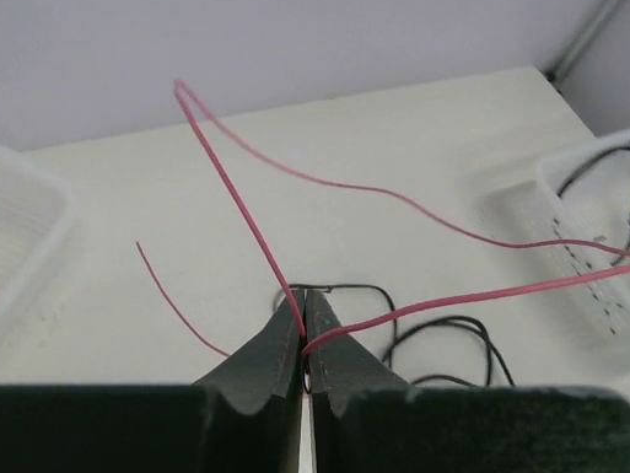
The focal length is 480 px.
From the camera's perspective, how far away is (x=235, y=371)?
8.3cm

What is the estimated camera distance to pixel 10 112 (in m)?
0.54

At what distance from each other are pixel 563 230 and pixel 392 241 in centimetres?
20.1

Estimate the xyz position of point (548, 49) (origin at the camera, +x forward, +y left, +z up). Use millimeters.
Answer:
(872, -414, 333)

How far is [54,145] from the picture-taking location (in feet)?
1.98

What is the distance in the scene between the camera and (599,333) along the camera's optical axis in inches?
23.49

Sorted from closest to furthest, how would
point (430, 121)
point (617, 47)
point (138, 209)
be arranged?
point (138, 209)
point (430, 121)
point (617, 47)

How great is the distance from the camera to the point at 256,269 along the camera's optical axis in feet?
1.85

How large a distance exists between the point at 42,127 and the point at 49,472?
25.41 inches

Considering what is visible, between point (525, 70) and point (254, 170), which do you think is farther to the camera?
point (525, 70)

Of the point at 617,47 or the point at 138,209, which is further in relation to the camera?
the point at 617,47

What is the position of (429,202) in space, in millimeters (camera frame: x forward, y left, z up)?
(666, -152, 46)

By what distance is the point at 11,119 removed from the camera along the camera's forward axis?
0.55 meters

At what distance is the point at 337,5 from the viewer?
1.977 feet

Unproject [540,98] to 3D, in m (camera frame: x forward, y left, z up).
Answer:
(0.839, -0.385, 0.236)

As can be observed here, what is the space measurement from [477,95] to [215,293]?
555 mm

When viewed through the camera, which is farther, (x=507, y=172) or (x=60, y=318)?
(x=507, y=172)

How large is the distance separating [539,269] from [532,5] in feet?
1.37

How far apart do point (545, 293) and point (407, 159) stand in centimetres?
25.9

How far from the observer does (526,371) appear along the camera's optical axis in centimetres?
55.5

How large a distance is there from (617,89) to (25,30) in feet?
2.90

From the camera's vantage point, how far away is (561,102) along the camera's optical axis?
33.26 inches

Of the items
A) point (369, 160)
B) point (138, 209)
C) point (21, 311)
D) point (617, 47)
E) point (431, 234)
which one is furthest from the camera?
point (617, 47)
